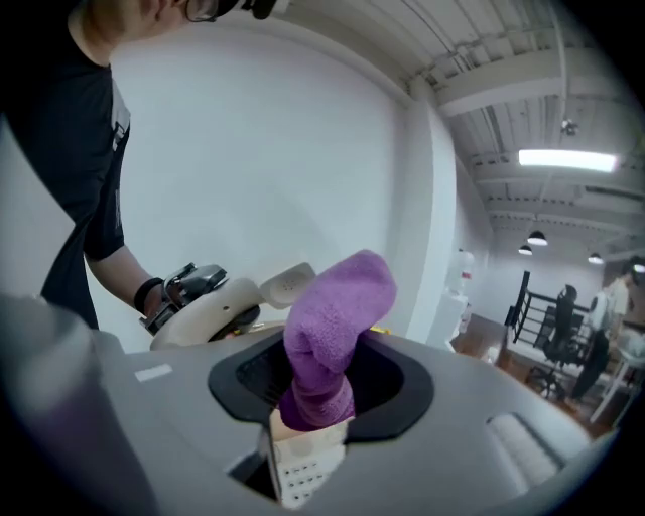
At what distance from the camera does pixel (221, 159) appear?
About 56.0 cm.
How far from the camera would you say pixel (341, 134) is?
About 80.0 cm.
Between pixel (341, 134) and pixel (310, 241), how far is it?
About 69.6 cm.
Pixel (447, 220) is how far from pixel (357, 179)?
About 86.6 cm.
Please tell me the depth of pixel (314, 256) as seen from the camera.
About 84.8 cm.
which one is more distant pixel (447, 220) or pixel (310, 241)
Pixel (447, 220).
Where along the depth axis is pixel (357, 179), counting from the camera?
About 89.7 cm.
